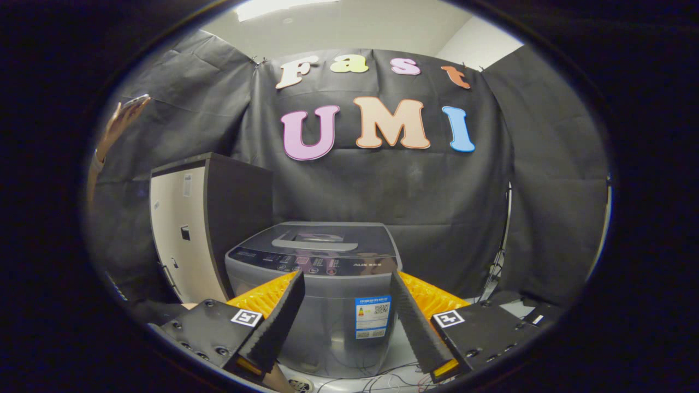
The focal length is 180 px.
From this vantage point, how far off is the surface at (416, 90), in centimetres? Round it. 70
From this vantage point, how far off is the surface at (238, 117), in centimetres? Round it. 68
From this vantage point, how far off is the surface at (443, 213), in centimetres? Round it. 73
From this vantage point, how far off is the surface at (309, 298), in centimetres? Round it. 27
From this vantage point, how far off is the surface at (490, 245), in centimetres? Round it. 75
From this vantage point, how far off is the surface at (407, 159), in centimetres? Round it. 72
